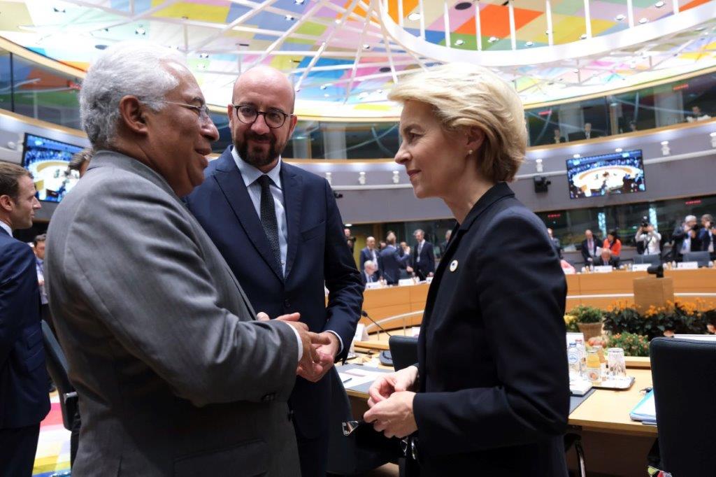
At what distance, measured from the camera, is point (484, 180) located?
137cm

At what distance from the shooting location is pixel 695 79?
683 inches

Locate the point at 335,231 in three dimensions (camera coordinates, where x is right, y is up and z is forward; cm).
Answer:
(-9, 3, 209)

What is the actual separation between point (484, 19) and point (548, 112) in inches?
234

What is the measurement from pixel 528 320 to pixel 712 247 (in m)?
13.7

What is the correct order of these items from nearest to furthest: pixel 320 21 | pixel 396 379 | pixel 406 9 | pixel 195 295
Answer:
pixel 195 295, pixel 396 379, pixel 320 21, pixel 406 9

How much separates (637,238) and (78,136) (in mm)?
14854

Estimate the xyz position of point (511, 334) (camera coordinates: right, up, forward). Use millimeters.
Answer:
(310, -194, 1090)

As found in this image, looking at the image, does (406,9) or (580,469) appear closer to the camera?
(580,469)

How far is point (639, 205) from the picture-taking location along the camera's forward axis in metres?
17.8

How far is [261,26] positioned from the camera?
47.2 ft

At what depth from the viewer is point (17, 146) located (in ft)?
34.4

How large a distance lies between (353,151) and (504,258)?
61.6ft

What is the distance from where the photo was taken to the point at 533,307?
42.8 inches

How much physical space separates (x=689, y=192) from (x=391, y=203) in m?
9.52

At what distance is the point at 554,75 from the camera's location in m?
20.4

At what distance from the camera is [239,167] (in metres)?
1.95

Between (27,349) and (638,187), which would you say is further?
(638,187)

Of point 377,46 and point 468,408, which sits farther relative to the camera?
point 377,46

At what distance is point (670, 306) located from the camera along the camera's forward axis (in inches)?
205

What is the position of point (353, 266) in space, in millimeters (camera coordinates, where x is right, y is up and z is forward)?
(-18, -113, 2150)

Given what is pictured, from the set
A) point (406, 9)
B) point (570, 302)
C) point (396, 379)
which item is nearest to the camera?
point (396, 379)

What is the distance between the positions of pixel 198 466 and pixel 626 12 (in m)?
17.7
